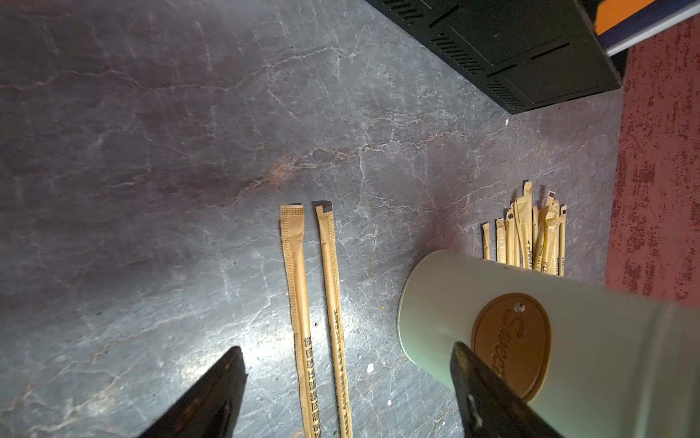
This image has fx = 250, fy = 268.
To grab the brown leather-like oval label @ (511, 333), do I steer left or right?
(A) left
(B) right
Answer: B
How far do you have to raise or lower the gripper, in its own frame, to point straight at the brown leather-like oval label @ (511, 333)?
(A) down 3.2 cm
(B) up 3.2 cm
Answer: A
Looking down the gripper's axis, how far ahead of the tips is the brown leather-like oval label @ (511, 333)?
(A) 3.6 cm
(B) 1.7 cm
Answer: A
